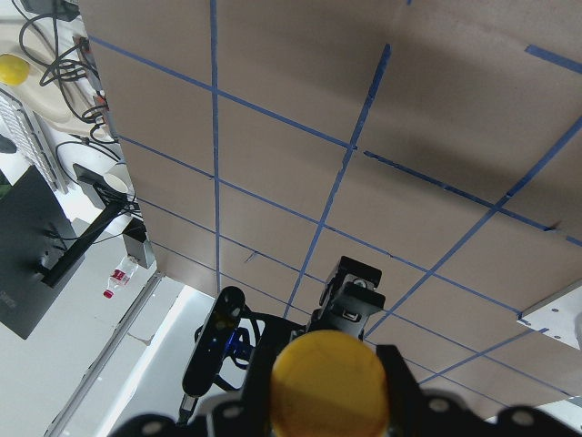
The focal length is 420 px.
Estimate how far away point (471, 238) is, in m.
0.717
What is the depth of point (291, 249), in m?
0.999
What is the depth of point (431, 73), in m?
0.514
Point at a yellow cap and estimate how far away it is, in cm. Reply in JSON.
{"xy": [328, 378], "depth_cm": 13.3}
